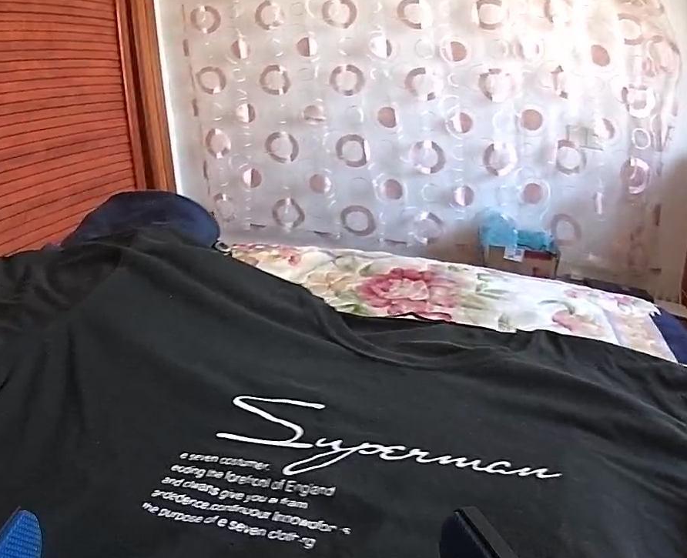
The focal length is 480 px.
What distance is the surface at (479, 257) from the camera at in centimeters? The camera is separated from the surface at (479, 257) by 210 cm.
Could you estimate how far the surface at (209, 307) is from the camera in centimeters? From the viewpoint of this photo, the surface at (209, 307) is 41 cm away.
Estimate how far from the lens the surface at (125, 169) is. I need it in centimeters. The distance between the lens and the surface at (125, 169) is 127 cm.
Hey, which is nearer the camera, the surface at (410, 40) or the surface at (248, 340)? Looking at the surface at (410, 40) and the surface at (248, 340), what sits nearer the lens is the surface at (248, 340).
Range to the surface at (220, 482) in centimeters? The camera is separated from the surface at (220, 482) by 25 cm.
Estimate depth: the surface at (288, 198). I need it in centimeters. The surface at (288, 198) has a depth from the camera of 225 cm.
